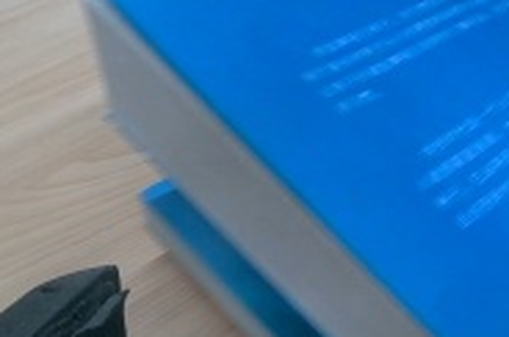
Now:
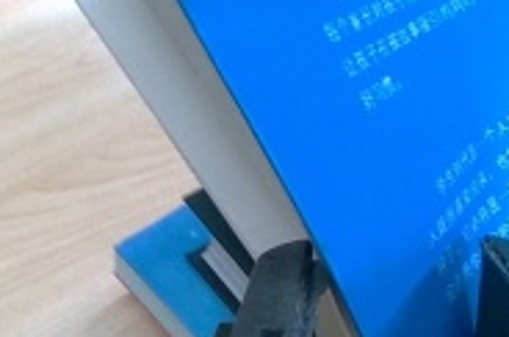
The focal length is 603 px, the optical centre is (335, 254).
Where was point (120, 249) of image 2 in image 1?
[145, 197]
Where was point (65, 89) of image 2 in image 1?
hidden
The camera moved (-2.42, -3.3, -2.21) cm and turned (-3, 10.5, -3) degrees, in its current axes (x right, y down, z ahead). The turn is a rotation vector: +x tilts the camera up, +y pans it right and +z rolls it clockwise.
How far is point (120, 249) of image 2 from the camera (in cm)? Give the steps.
Same point in image 1: (145, 197)
Lens distortion: small
With the camera's turn undone = (145, 197) rotated by (3, -10.5, 3) degrees = (17, 145)
Parallax in y = 145 - 249 = -104 px
Pixels from centre = 145 - 254 = -109 px
Depth = (focal length · move down - pixels from centre · move ahead) / parallax = (603 · (-3.3) - (-109) · (-2.21)) / (-104) = (-1989.9 - 240.89) / (-104) = -2230.79 / (-104) = 21.4 cm
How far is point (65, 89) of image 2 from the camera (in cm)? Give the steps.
Same point in image 1: hidden, so can't triangulate
Depth ≈ 27.9 cm
